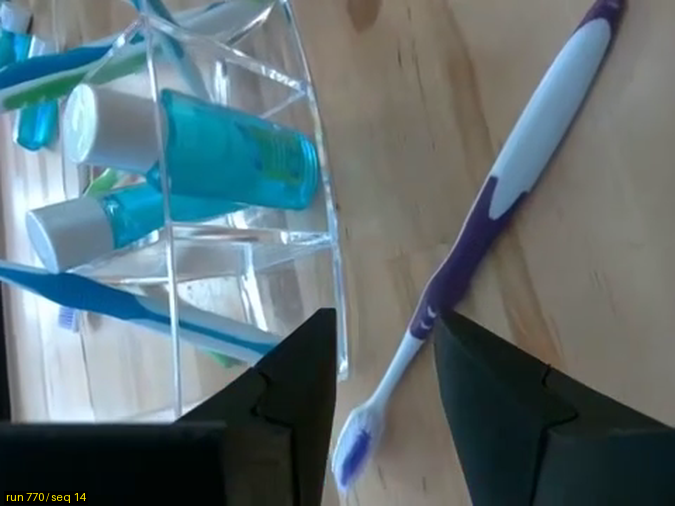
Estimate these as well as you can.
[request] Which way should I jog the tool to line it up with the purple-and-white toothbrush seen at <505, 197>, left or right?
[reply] Right, as far as I can tell.
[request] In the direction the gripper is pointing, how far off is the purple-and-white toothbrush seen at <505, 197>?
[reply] Approx. 4.3 cm.
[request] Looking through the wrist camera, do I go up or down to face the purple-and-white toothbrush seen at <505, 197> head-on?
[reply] That's a move up.
